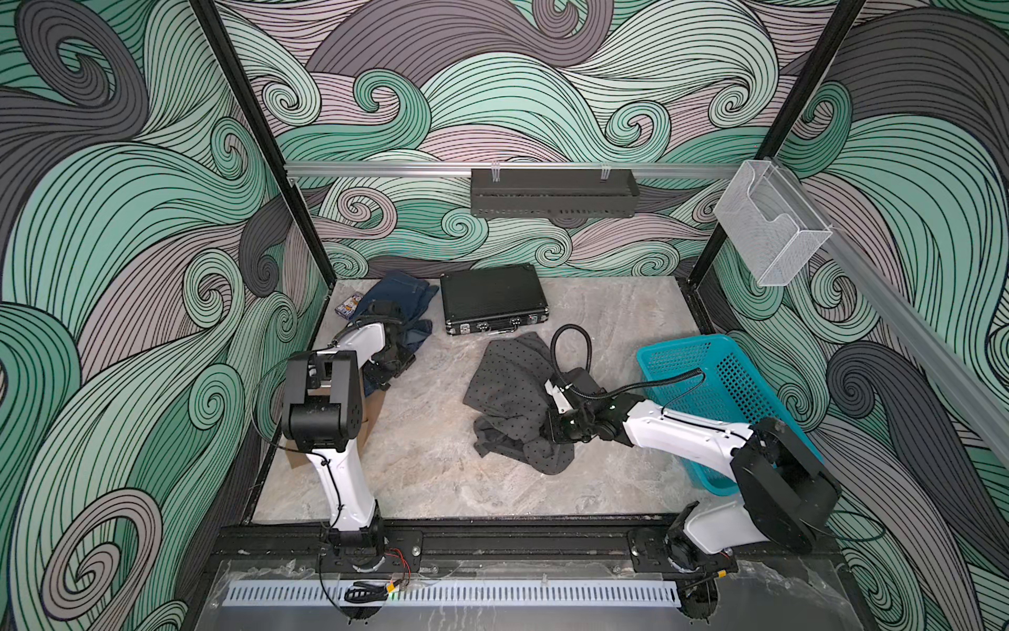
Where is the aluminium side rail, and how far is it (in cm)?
(911, 325), 59.8 cm
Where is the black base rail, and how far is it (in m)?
(813, 547), 0.421 m
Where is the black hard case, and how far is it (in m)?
(491, 297), 1.129 m
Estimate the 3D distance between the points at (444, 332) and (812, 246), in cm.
86.9
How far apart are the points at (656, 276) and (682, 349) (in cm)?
37.1
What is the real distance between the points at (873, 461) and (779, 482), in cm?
45.5
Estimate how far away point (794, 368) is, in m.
0.877
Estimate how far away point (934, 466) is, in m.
0.599
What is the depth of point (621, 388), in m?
0.693
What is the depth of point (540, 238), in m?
1.176
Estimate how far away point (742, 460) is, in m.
0.444
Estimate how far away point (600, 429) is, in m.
0.640
